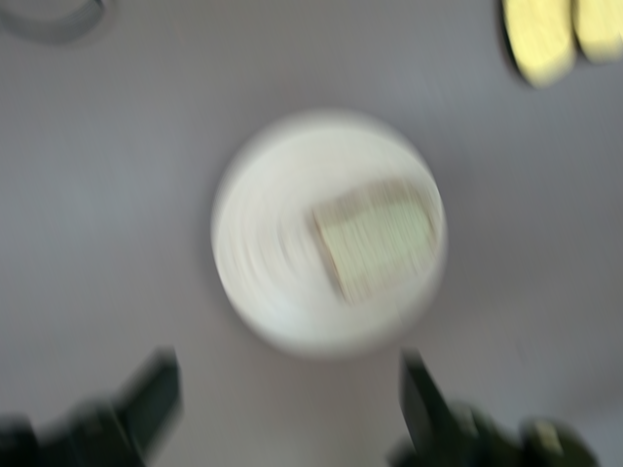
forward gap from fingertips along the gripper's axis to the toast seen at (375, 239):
34cm.
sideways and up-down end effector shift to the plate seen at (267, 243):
Left: 5cm; up: 3cm.
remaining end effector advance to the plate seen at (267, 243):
34cm.
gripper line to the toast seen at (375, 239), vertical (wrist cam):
Up: 3cm.
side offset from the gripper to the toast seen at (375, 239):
Right: 9cm.
